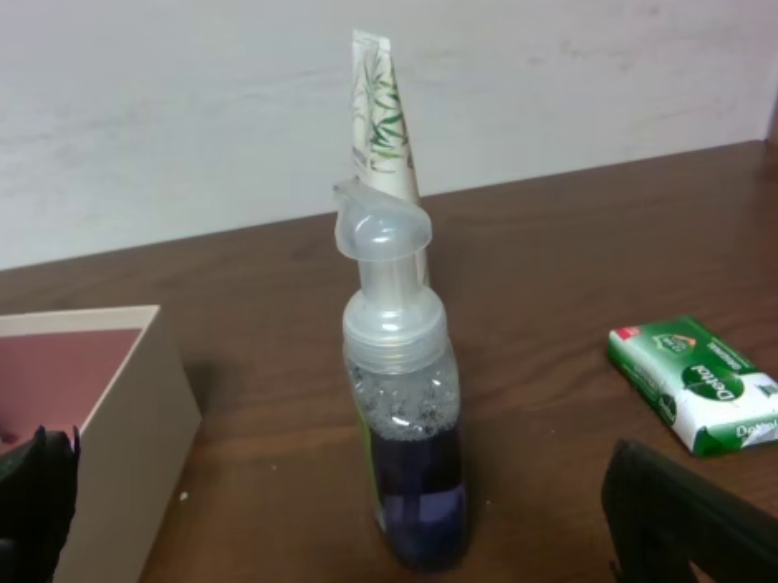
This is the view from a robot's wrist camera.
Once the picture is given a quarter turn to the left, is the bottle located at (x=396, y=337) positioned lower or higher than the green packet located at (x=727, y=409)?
lower
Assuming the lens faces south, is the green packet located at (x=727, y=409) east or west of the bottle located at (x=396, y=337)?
west
